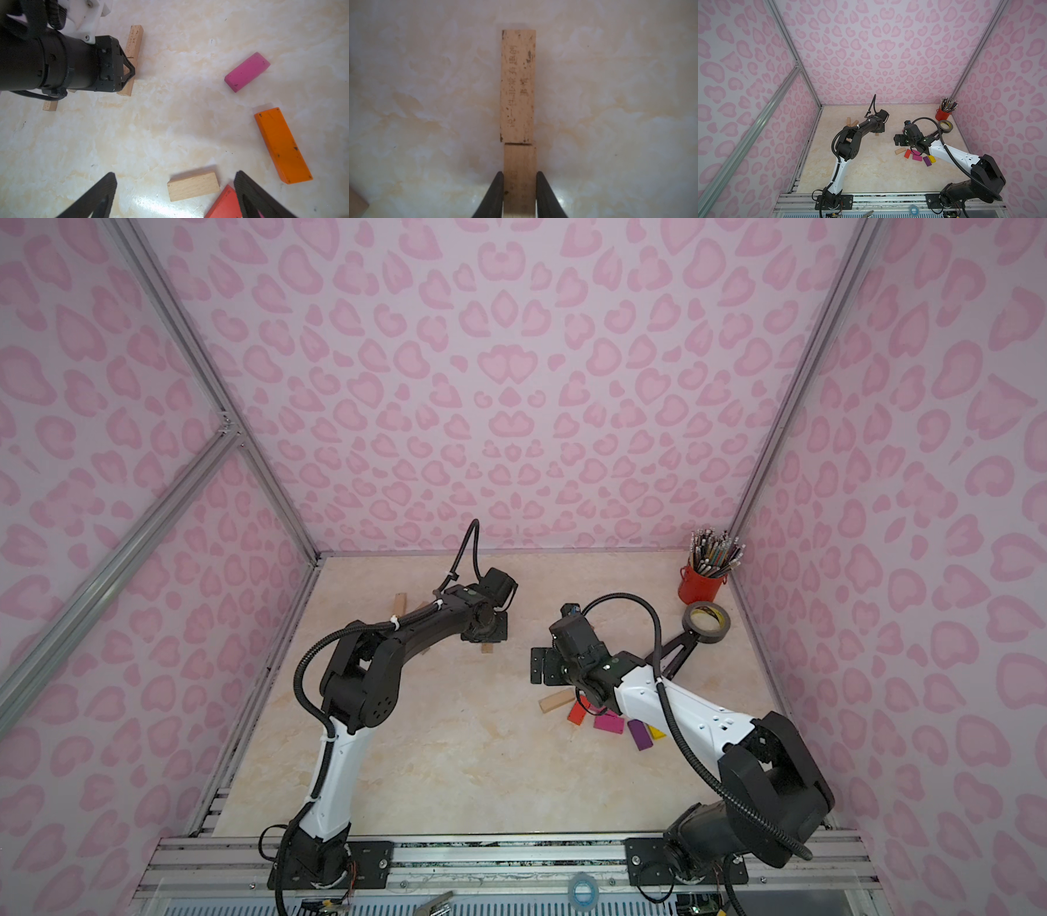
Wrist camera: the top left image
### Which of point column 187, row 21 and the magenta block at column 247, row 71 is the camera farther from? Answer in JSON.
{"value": "point column 187, row 21"}

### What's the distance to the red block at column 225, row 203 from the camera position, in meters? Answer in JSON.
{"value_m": 0.166}

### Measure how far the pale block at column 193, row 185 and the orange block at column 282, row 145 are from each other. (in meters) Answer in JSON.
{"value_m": 0.132}

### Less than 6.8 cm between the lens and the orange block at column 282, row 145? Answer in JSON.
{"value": false}

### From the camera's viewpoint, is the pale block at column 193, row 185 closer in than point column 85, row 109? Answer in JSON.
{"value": true}

